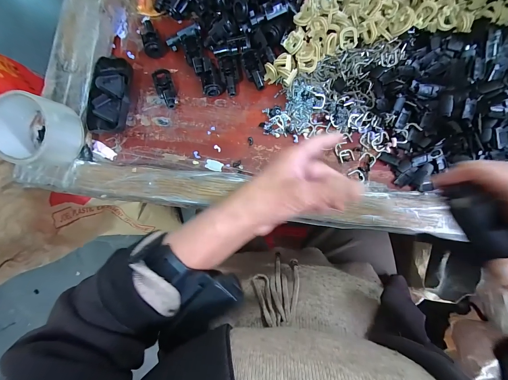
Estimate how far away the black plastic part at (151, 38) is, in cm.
33.8
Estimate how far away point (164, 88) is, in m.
0.320
